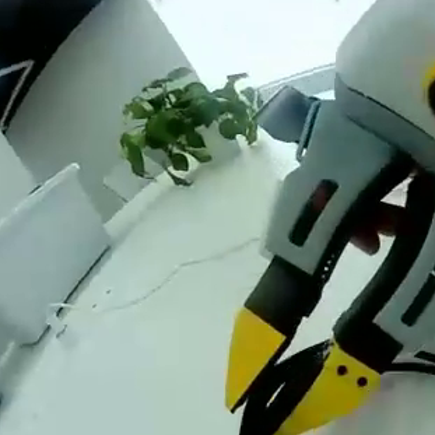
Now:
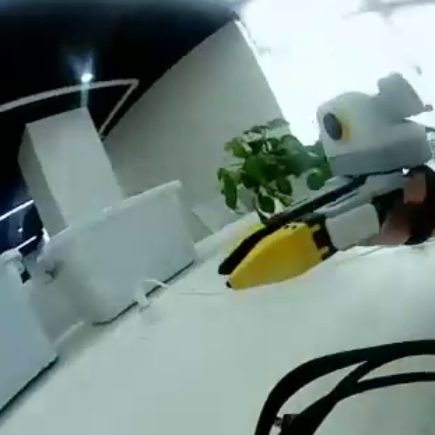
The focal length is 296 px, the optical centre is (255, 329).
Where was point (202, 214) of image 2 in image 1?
[113, 184]
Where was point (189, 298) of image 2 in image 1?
[108, 302]
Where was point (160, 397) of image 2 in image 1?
out of view
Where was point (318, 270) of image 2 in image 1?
[246, 247]
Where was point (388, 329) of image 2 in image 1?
hidden
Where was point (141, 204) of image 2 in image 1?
[39, 202]
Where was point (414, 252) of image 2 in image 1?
hidden
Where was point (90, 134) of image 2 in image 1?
out of view
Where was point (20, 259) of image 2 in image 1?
out of view
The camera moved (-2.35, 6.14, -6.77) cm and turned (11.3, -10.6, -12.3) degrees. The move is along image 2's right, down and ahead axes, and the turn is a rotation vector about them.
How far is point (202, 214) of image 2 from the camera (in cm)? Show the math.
Match in image 1: (113, 184)
Lens distortion: too large to triangulate
Depth ≈ 142.0 cm
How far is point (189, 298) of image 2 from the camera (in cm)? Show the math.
Match in image 1: (108, 302)
Lens distortion: too large to triangulate
Depth ≈ 53.3 cm
